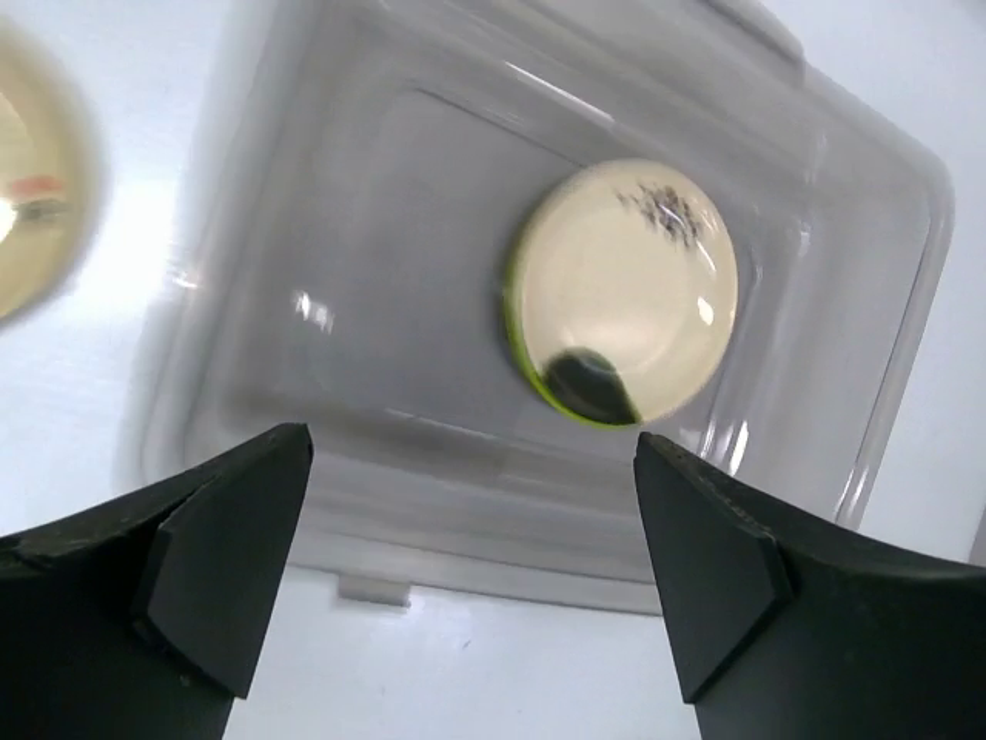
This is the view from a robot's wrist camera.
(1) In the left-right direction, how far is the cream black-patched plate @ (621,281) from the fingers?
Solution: For the fingers to line up with the cream black-patched plate @ (621,281), the hand should shift 8.1 centimetres right.
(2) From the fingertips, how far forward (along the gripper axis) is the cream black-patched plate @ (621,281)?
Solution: The forward distance from the fingertips along the gripper's pointing direction to the cream black-patched plate @ (621,281) is 19.0 centimetres.
